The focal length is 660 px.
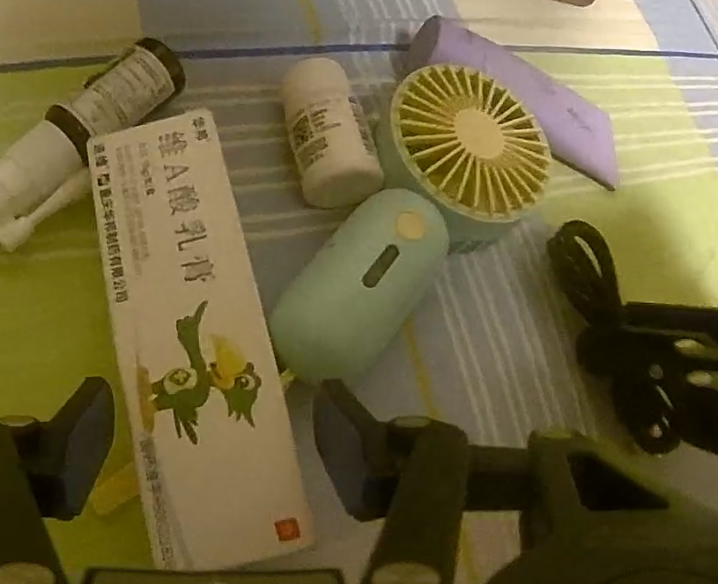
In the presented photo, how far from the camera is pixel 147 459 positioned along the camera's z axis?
0.15m

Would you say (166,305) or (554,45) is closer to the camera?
(166,305)

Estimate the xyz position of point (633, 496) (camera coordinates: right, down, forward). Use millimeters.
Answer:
(40, 29, 84)

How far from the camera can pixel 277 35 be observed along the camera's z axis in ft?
0.80

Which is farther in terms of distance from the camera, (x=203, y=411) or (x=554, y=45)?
(x=554, y=45)

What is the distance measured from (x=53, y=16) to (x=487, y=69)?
0.552 ft

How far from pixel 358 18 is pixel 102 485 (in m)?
0.21

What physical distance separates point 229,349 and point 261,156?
0.09 metres

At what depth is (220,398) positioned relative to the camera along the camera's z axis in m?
0.15

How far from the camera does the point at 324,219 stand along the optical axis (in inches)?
8.79

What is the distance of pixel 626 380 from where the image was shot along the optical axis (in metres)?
0.22

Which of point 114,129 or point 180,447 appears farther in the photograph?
point 114,129

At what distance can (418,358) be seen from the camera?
0.716 ft

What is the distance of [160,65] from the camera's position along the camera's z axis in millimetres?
197

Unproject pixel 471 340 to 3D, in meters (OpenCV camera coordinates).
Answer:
(0.040, 0.017, 0.228)

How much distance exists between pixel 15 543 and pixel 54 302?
13.1 cm

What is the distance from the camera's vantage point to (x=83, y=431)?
0.350 feet

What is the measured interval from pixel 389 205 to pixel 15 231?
0.11m

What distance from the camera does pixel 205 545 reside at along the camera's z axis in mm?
142

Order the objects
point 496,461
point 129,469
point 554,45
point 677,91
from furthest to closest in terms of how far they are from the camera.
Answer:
1. point 677,91
2. point 554,45
3. point 129,469
4. point 496,461

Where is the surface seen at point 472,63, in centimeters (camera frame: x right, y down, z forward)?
(4.6, -8.6, 24.2)

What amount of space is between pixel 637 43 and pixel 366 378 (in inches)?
10.32

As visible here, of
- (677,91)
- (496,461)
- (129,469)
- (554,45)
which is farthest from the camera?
(677,91)
